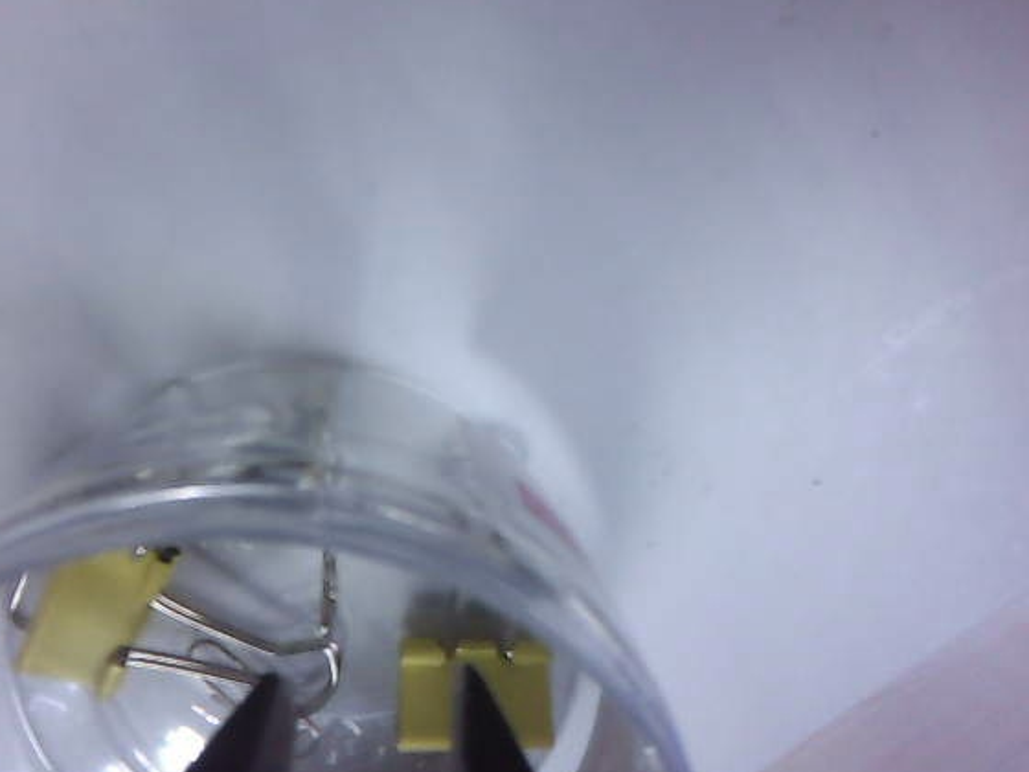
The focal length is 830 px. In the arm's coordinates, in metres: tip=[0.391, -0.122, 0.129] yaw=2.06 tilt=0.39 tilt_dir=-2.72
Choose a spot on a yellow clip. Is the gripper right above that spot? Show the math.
Yellow clip: pixel (92, 614)
Going straight down, the gripper lands at: (392, 568)
Gap right in the image ≈ -0.047 m
Gap up in the image ≈ -0.008 m
Image right, in the arm's axes = (cos(yaw), sin(yaw)) = (cos(2.06), sin(2.06)) = (-0.470, 0.883)
Image up, in the arm's axes = (-sin(yaw), cos(yaw)) = (-0.883, -0.470)
Move = gap right · image right + gap up · image up = -0.047 · (-0.470, 0.883) + (-0.008) · (-0.883, -0.470) = (0.029, -0.038) m
New position = tip + move = (0.391, -0.122) + (0.029, -0.038) = (0.420, -0.160) m
Distance to move = √(0.029² + (-0.038)²) = 0.048 m
Lined up (within 0.02 m)? 0.048 ≥ 0.02, so no
